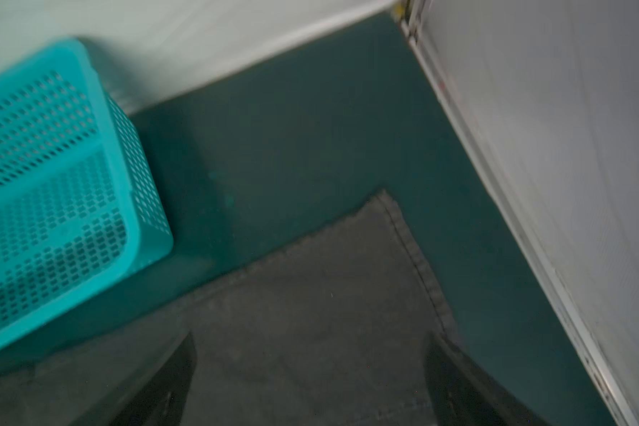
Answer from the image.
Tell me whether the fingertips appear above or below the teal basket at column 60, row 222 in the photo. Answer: Below.
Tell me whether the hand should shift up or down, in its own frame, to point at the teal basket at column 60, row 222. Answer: Down.
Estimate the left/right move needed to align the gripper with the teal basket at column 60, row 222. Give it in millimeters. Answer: 344 mm to the left.
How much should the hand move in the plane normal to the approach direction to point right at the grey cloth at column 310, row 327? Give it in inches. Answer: 0.5 in to the right, 5.6 in down.
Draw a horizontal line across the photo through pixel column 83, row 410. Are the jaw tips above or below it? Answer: Above.
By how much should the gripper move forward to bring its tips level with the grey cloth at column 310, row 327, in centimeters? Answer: 12.8 cm.
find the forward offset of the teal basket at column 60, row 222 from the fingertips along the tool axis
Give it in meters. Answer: 0.240 m.
